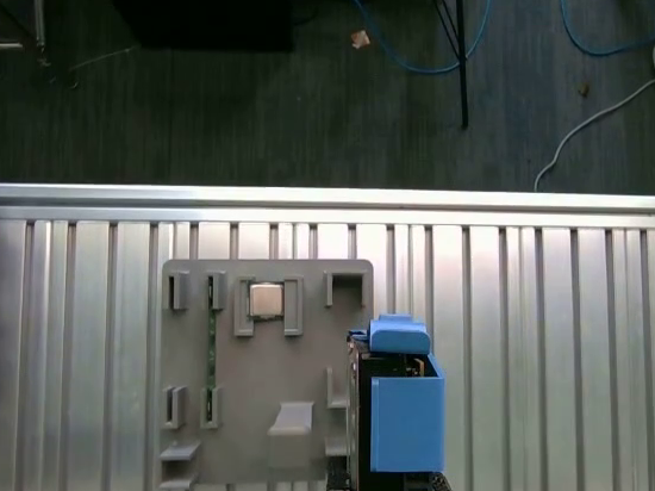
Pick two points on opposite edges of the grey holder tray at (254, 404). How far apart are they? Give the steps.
Physical size ≈ 21.2 cm
Opposite edges: (265, 260), (265, 479)
Size in the image = 479 − 260 = 219 px
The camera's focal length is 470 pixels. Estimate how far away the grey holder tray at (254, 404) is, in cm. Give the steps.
Distance from the camera = focal length × physical size ÷ size in the image = 470 × 21.2 ÷ 219 = 45.5 cm
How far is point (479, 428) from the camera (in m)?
0.478
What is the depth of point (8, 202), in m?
0.455
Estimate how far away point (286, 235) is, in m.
0.475
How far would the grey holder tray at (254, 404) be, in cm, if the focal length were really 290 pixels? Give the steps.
Distance from the camera = focal length × physical size ÷ size in the image = 290 × 21.2 ÷ 219 = 28.1 cm
